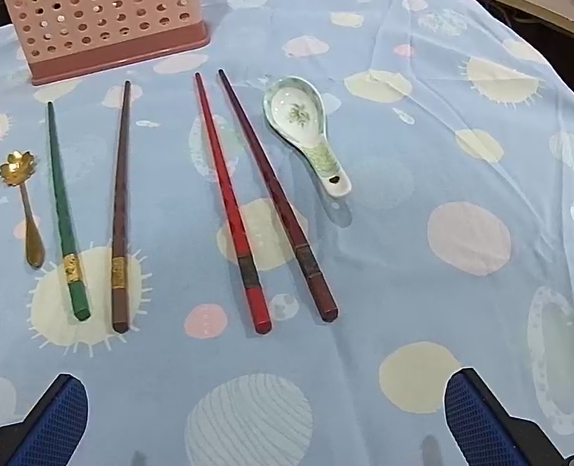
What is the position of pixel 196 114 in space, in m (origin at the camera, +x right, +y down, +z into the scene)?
(-0.063, -0.085, 0.301)

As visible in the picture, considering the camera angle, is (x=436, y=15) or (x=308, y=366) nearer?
(x=308, y=366)

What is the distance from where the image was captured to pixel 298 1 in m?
0.444

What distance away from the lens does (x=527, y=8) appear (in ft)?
1.544

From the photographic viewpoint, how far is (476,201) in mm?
230

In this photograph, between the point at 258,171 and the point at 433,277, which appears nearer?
the point at 433,277

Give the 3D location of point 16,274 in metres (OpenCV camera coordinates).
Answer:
(-0.147, 0.021, 0.208)

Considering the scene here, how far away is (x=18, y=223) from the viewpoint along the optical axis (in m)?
0.237

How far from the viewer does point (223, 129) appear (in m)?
0.287

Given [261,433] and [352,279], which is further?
[352,279]

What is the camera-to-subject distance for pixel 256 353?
17.7cm

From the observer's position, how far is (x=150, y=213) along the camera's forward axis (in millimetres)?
237

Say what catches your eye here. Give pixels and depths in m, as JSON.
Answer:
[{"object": "white ceramic spoon", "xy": [305, 131], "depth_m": 0.274}]

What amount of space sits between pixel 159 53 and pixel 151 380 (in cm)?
31.6

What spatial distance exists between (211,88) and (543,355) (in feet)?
0.937

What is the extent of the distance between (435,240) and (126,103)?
0.809ft

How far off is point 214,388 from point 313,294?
6.0cm

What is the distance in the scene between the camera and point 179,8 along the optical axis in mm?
358
